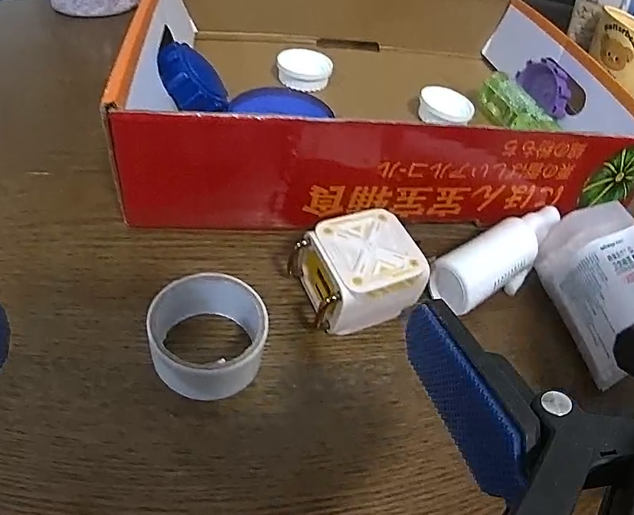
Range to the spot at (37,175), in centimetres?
I'd estimate 22.8 centimetres.
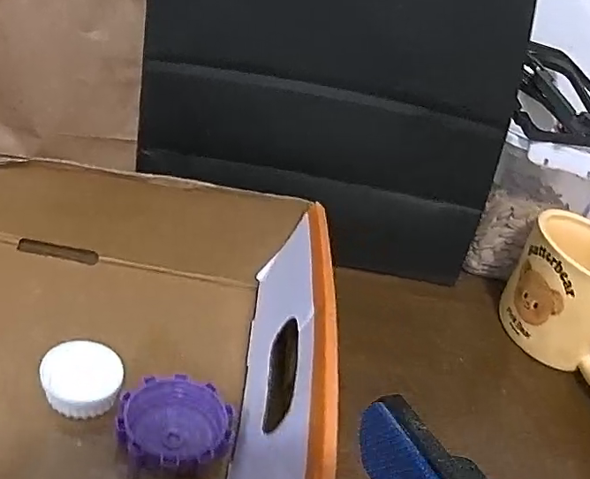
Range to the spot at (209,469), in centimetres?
I'd estimate 23.1 centimetres.
